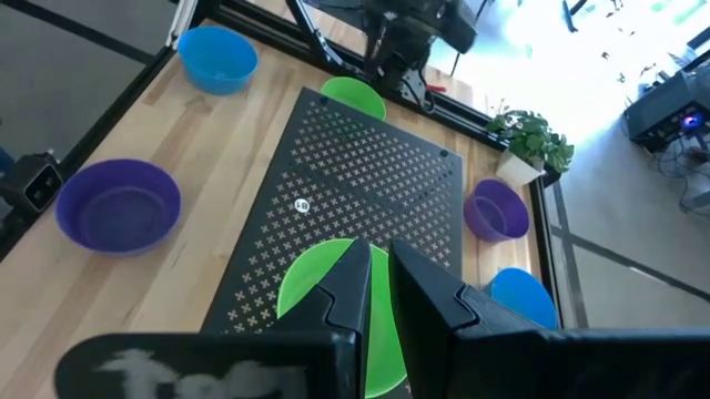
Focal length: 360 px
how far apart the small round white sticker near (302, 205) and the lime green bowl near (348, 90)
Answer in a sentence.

The lime green bowl near (348, 90) lies at a distance from the small round white sticker near (302, 205) of about 0.370 metres.

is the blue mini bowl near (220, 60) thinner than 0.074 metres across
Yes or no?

no

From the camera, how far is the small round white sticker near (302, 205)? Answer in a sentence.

Along the camera's viewing axis, the small round white sticker near (302, 205) is 0.355 metres out.

